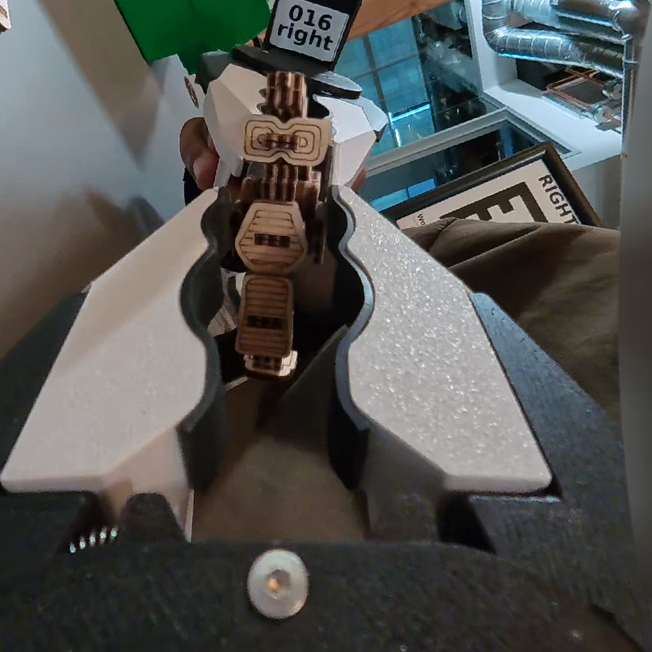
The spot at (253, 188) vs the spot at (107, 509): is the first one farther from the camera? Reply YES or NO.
YES
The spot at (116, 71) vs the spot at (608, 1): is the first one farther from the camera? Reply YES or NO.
NO
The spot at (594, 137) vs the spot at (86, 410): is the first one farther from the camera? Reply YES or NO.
YES
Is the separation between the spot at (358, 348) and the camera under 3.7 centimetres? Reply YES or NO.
NO
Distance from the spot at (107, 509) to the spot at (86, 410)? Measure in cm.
Approximately 1.4 centimetres
